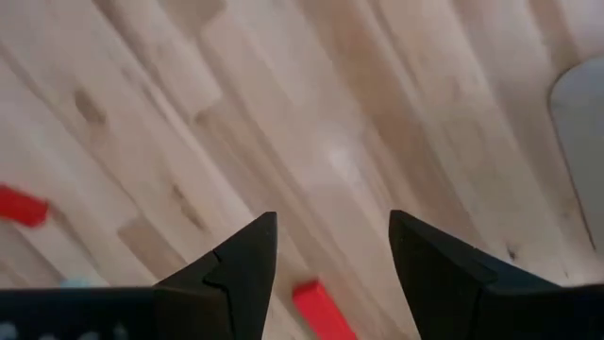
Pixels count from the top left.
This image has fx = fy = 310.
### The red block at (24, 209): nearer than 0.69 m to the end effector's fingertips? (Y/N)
Y

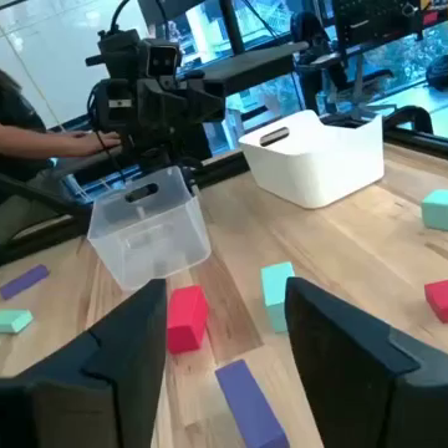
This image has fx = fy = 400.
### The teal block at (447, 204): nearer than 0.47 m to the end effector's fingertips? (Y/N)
Y

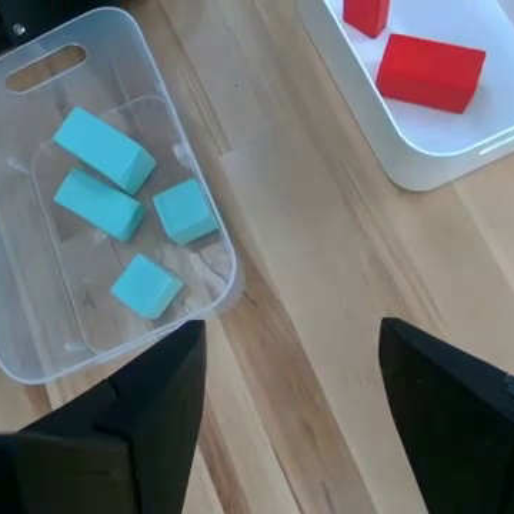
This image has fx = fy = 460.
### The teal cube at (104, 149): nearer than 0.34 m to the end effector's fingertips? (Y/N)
Y

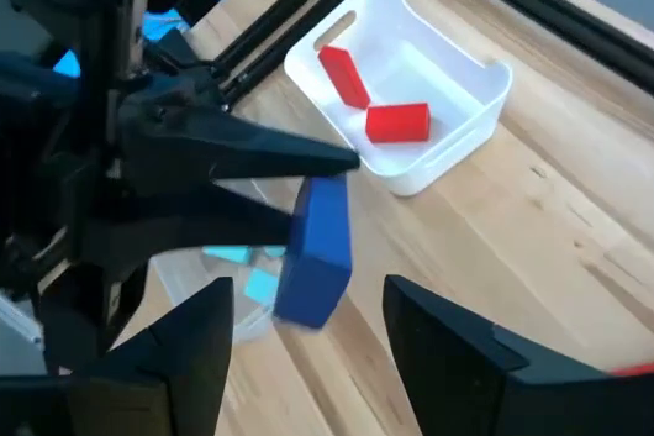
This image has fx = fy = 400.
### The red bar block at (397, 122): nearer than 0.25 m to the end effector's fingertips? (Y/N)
N

